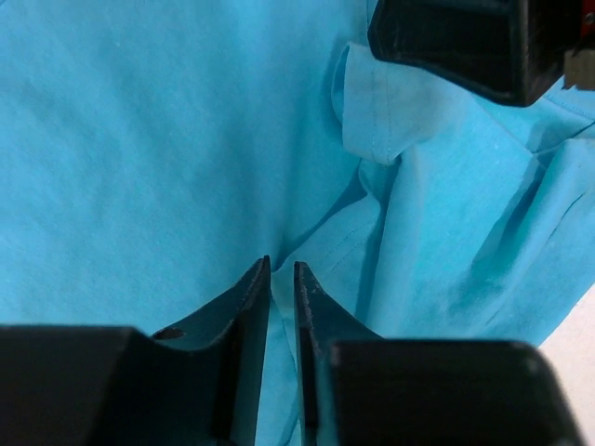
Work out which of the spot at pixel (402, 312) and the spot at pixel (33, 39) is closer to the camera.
the spot at pixel (33, 39)
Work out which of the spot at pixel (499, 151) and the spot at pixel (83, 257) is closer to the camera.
the spot at pixel (83, 257)
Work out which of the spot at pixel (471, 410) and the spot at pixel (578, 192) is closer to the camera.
the spot at pixel (471, 410)
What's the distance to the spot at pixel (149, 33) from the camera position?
14.8 centimeters
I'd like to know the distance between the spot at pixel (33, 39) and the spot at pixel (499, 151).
21.4 centimeters
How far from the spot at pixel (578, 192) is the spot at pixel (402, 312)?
11.4 centimeters
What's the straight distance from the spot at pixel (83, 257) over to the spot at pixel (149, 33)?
9.8 centimeters
